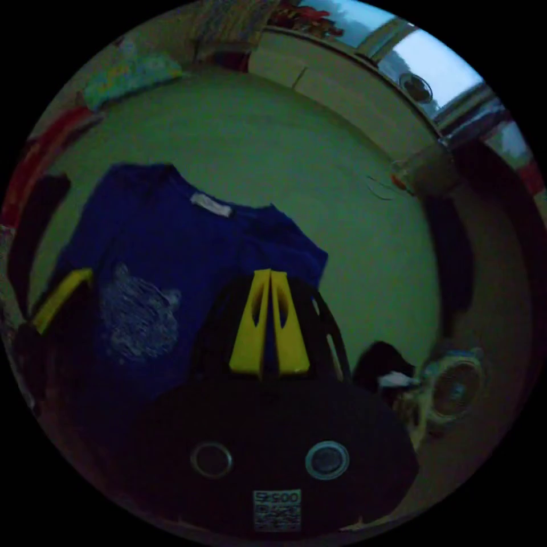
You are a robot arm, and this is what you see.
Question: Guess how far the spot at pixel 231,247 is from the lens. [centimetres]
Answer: 33.0 centimetres

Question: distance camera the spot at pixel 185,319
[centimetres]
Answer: 26.5 centimetres

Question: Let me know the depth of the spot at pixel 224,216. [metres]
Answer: 0.333 metres

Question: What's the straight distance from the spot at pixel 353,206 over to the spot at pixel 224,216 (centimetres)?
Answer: 48.4 centimetres

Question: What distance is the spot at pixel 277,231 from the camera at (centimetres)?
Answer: 35.9 centimetres

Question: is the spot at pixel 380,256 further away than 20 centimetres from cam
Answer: Yep

